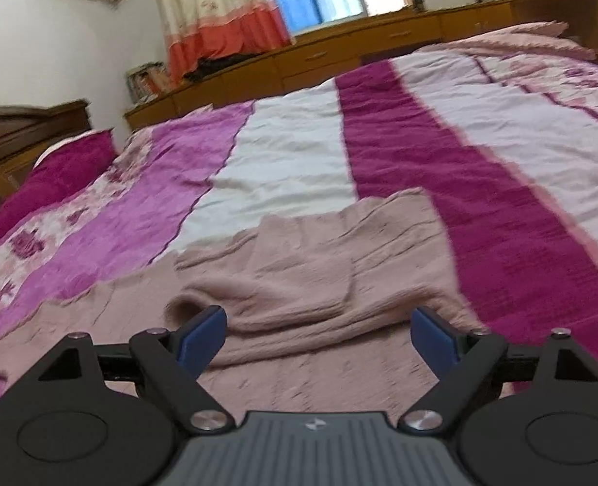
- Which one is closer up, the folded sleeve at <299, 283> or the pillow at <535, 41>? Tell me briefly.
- Looks like the folded sleeve.
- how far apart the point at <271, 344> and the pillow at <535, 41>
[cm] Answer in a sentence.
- It's about 107.4 cm.
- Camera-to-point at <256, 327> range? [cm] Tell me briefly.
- Approximately 25.8 cm.
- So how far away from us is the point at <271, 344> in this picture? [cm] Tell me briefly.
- Depth: 24.3 cm.
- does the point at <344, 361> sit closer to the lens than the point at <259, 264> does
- yes
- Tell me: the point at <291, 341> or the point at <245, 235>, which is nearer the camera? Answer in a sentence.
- The closer one is the point at <291, 341>.
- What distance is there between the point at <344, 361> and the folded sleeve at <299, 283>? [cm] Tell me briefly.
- Looks like 9.2 cm.
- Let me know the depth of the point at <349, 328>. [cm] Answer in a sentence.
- I'd estimate 22.6 cm.
